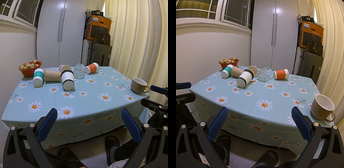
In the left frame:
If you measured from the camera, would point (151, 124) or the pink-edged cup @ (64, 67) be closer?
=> point (151, 124)
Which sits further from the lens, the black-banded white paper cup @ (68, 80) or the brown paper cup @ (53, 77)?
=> brown paper cup
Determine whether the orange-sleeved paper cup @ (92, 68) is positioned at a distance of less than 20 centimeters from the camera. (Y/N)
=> N.
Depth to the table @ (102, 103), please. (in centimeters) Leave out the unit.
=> 31.5
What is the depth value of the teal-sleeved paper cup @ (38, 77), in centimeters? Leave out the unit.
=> 35.7
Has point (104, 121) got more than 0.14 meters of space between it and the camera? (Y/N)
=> Y.
